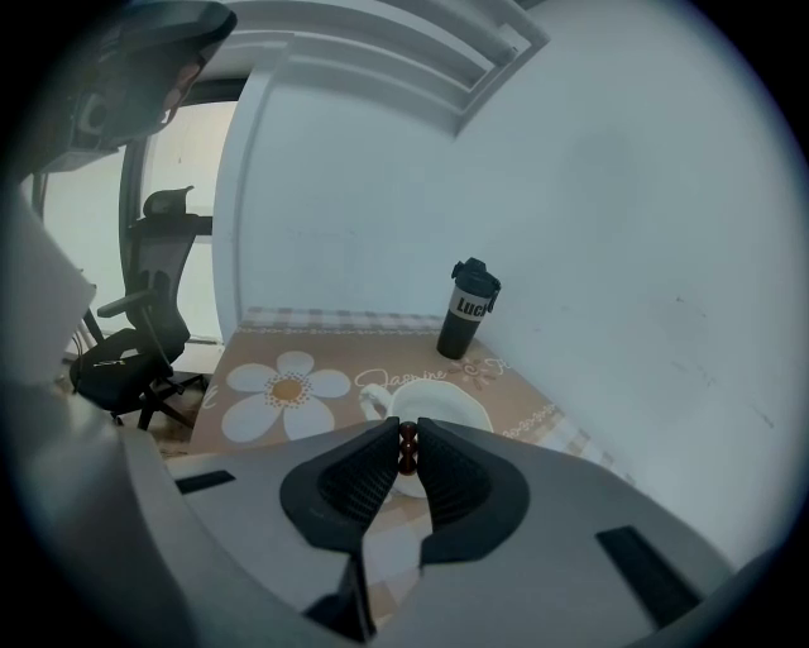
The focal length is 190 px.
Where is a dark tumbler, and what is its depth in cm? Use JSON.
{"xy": [469, 308], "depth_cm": 34.3}
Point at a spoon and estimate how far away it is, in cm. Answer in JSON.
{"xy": [407, 447], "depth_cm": 9.9}
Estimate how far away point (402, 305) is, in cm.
109.1
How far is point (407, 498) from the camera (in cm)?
15.5
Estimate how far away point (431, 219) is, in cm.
91.2
